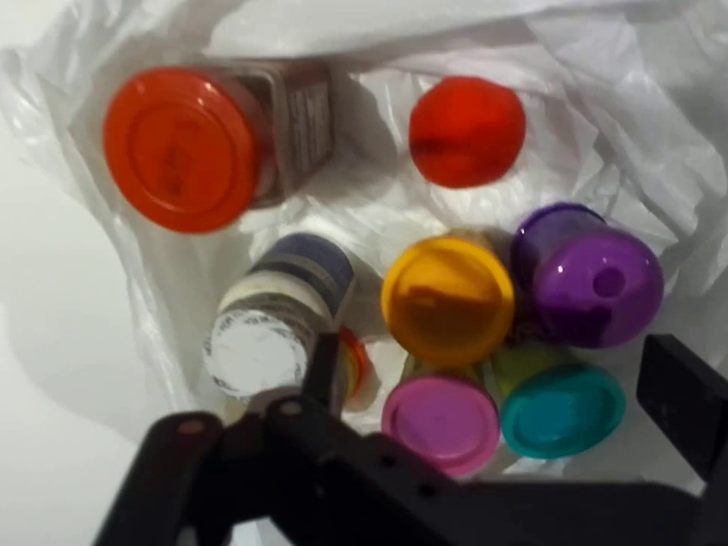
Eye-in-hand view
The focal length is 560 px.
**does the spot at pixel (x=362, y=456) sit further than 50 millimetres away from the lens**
Yes

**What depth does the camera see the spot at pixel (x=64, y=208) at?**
28.8 centimetres

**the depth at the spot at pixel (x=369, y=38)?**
18.0 centimetres

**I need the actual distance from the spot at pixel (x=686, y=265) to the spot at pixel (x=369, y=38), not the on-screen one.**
16.6 centimetres

